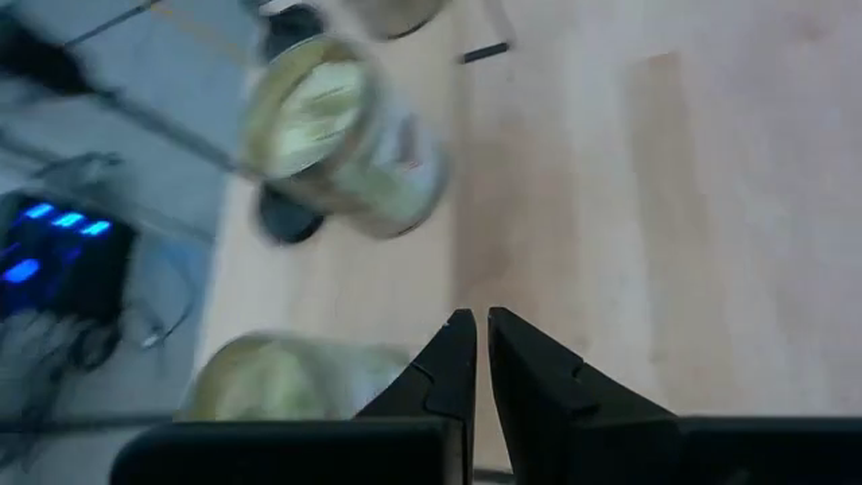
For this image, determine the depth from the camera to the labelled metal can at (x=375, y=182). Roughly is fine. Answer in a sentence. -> The labelled metal can at (x=375, y=182) appears at a camera distance of 20 cm.
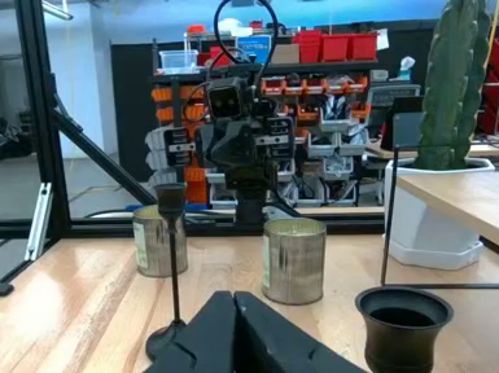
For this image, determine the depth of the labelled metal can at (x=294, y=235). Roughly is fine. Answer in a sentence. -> The labelled metal can at (x=294, y=235) appears at a camera distance of 49 cm.
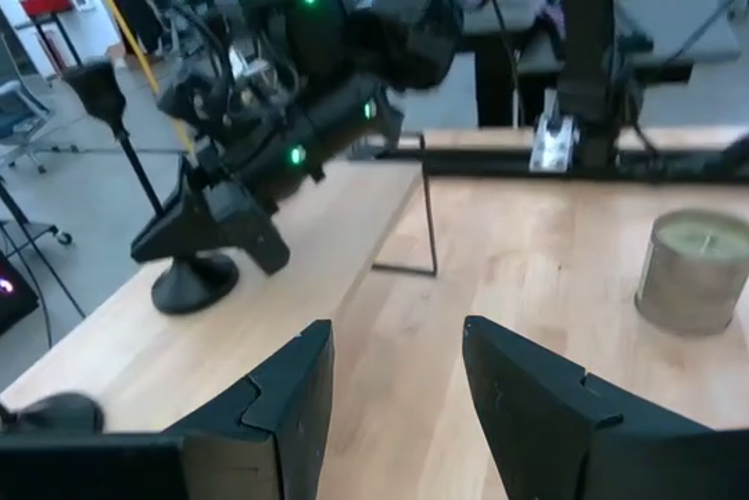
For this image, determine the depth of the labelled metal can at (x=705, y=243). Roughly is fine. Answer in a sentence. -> The labelled metal can at (x=705, y=243) appears at a camera distance of 37 cm.
